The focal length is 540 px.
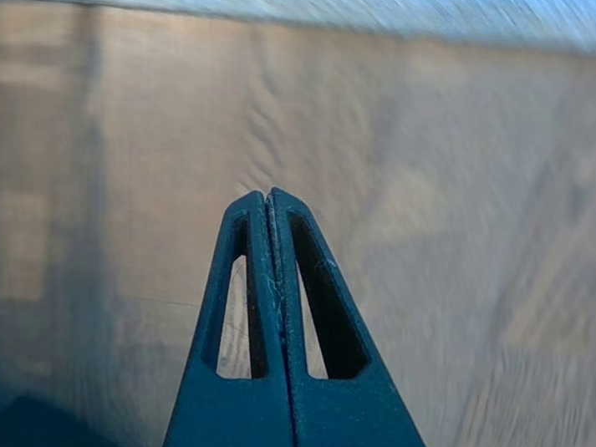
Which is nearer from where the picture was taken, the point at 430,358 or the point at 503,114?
the point at 503,114

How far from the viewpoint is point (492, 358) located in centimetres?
53.9

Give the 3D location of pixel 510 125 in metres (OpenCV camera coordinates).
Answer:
(0.169, -0.079, 0.467)

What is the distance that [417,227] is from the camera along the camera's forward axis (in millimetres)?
495

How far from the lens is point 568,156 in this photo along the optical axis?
47.6cm

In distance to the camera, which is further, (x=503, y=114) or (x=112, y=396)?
(x=112, y=396)

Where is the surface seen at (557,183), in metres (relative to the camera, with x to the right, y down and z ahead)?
(0.213, -0.033, 0.484)

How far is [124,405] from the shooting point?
56.5 centimetres

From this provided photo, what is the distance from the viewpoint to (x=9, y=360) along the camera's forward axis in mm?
547

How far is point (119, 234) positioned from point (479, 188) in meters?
0.33

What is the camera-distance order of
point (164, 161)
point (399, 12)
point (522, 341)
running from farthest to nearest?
point (522, 341) → point (164, 161) → point (399, 12)

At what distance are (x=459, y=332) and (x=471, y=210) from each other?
0.397 ft

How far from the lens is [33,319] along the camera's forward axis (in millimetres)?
531

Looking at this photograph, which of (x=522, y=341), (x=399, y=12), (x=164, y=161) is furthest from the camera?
(x=522, y=341)

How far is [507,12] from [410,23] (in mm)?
71

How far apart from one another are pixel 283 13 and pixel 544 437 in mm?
477

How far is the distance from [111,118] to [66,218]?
11.0 cm

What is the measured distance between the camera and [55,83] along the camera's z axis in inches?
17.71

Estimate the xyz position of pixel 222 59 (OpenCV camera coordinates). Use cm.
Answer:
(-6.4, -13.6, 44.6)

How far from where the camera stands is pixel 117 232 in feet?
1.64

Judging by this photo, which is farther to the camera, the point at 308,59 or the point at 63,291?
the point at 63,291

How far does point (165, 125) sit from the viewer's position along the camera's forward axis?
0.47 metres

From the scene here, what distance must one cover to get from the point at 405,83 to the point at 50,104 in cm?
30.6
